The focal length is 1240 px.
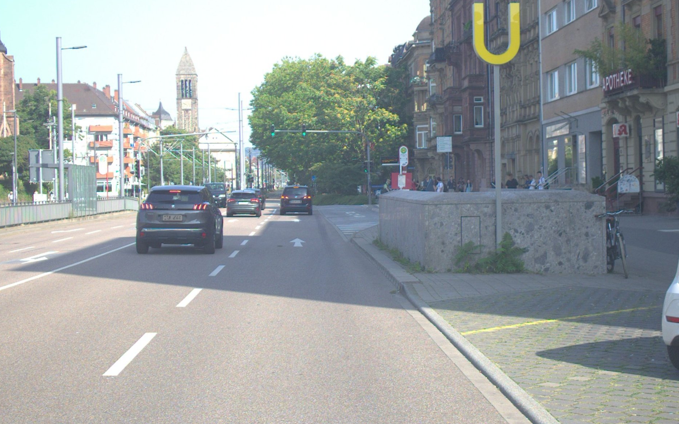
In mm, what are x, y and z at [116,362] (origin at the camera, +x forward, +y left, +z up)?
(10750, 1931, -1299)

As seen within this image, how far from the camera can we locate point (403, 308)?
15.8 m

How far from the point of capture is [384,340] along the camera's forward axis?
12.2 m

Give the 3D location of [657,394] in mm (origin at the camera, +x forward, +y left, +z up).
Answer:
(8986, -2296, -1311)

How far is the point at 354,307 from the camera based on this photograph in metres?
15.9

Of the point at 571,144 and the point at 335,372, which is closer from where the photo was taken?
the point at 335,372

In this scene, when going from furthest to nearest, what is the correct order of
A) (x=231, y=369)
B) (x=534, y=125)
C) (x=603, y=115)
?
1. (x=534, y=125)
2. (x=603, y=115)
3. (x=231, y=369)

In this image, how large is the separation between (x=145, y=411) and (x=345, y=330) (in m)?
5.04

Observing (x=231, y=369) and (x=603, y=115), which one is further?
(x=603, y=115)

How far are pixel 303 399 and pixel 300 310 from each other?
6630 mm

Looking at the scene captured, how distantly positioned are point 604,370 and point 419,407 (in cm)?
218

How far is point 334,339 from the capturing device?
40.6 ft

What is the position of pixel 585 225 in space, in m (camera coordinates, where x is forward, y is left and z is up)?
(20.70, -4.11, -0.23)

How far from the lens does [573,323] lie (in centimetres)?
1358

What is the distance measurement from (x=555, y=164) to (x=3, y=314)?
178 ft

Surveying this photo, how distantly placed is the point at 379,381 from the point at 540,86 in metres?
61.8

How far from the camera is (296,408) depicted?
8.52 m

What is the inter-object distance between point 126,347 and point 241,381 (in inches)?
94.1

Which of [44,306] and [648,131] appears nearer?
[44,306]

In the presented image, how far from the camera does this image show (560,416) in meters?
8.07

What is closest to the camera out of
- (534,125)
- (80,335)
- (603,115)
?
(80,335)

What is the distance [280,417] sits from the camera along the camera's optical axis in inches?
322

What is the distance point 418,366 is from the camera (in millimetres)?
10463
